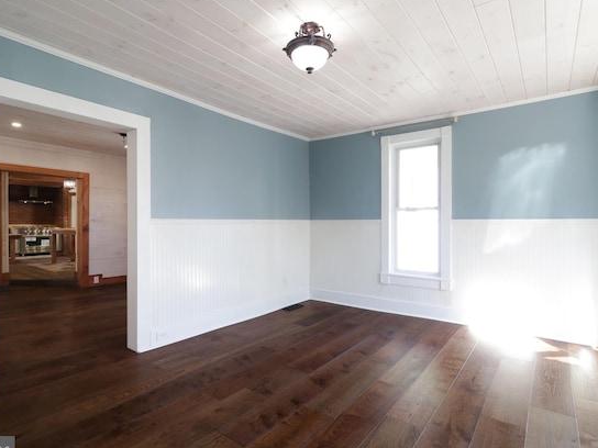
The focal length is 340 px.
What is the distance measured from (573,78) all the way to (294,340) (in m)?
3.61

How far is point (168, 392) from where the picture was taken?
2354 millimetres

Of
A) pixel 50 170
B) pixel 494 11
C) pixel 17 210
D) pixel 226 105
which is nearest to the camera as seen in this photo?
pixel 494 11

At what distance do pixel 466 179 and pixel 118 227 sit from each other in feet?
20.3

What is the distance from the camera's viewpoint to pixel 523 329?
3.70 metres

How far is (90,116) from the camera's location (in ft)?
8.91

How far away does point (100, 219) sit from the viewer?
6337 millimetres

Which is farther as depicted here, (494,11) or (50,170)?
(50,170)

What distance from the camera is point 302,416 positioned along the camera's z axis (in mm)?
2083

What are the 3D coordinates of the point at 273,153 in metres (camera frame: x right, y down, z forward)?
(-0.36, -0.98, 4.64)

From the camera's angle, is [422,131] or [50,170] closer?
[422,131]

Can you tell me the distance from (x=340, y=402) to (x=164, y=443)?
111 cm

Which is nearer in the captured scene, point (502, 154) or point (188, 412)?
point (188, 412)

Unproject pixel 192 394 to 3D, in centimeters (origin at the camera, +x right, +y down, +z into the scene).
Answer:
(-75, 120, 233)

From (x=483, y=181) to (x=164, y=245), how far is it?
11.7 feet

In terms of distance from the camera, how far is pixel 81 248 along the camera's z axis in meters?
6.03

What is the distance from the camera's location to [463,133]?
403 centimetres

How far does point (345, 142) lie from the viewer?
4.94 m

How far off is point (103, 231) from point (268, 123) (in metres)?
4.15

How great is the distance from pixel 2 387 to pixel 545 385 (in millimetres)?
3978

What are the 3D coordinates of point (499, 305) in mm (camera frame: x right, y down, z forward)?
(2255, 923, 3830)

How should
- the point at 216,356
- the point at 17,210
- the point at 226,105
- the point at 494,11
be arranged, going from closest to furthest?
the point at 494,11 → the point at 216,356 → the point at 226,105 → the point at 17,210

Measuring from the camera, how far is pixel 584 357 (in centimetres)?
307
